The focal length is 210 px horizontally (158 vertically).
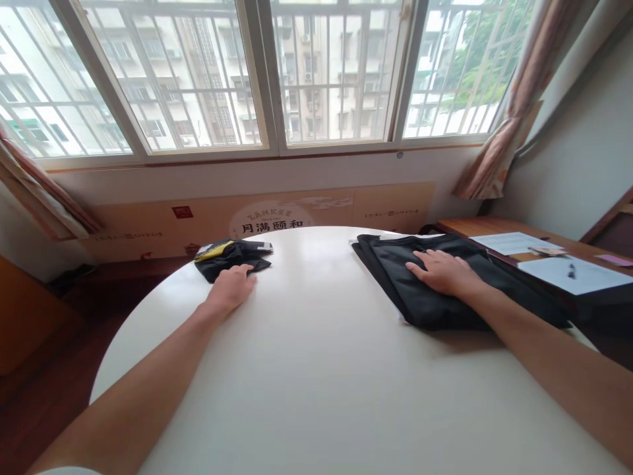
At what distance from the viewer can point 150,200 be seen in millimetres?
1203

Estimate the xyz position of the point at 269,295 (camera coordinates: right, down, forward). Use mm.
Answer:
(-107, 173, 460)

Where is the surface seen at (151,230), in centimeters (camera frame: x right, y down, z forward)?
(-110.5, -5.6, 131.9)

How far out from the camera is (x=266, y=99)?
107.2 cm

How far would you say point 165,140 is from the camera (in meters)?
1.420

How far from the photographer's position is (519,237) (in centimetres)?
118.8

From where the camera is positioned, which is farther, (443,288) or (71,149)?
(71,149)

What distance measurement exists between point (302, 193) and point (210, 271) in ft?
3.316

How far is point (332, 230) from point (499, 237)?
103.5 cm

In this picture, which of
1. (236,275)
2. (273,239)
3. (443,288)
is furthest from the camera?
(273,239)

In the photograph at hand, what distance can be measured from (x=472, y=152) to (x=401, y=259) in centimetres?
151.9

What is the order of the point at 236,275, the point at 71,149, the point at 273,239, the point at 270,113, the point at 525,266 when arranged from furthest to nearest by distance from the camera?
the point at 71,149, the point at 270,113, the point at 525,266, the point at 273,239, the point at 236,275

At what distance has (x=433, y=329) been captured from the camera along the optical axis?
0.333 m

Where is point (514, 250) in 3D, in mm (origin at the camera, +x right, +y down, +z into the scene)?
(920, 80, 1067)

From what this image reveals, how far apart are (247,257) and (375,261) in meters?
0.336

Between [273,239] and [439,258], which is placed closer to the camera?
[439,258]

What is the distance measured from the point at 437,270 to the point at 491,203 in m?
1.797

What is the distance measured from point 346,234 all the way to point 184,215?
45.32 inches

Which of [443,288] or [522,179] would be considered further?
[522,179]

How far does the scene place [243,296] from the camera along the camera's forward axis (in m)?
0.400

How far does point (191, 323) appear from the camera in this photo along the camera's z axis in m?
0.311

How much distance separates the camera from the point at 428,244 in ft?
1.783

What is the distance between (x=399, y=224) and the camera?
5.667 feet
